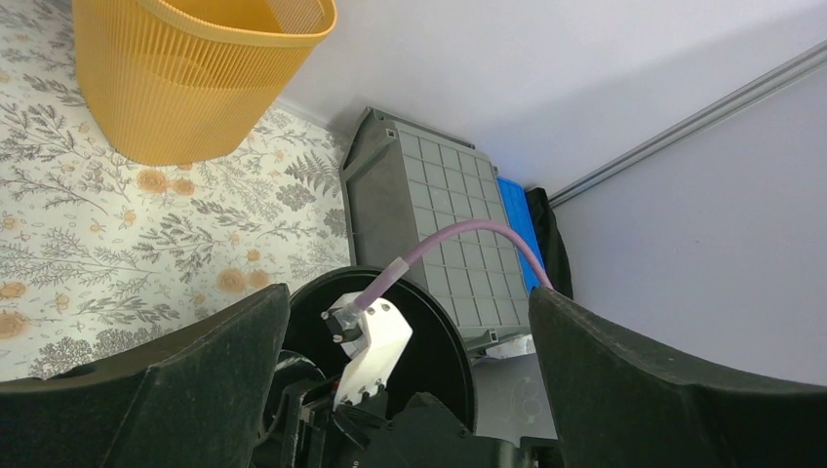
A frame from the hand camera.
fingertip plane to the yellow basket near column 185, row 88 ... 0.346 m
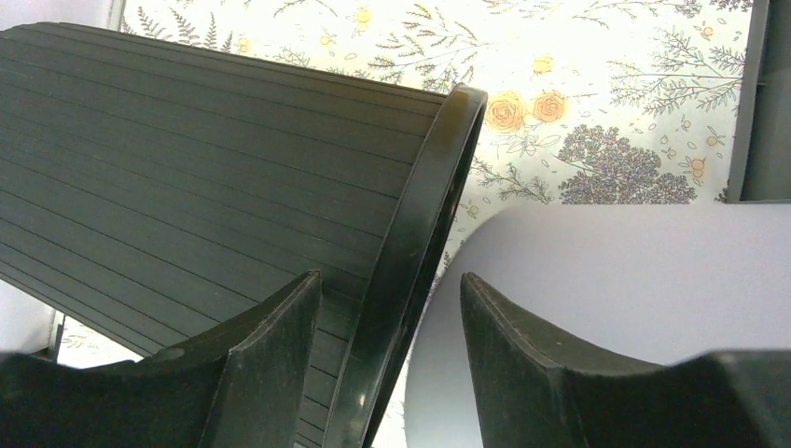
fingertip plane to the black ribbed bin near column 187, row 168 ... 0.062 m
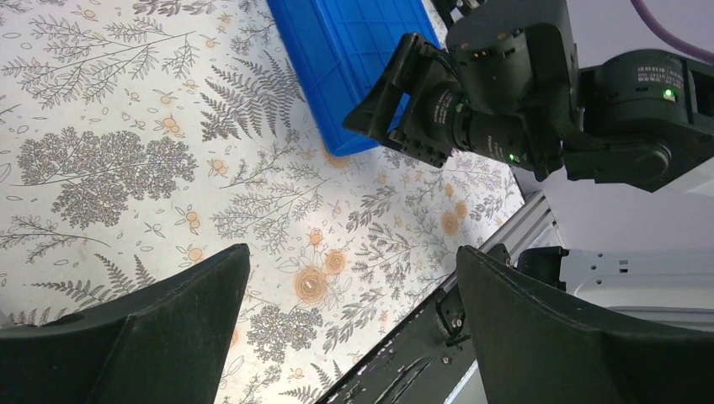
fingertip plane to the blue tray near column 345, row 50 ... 0.308 m
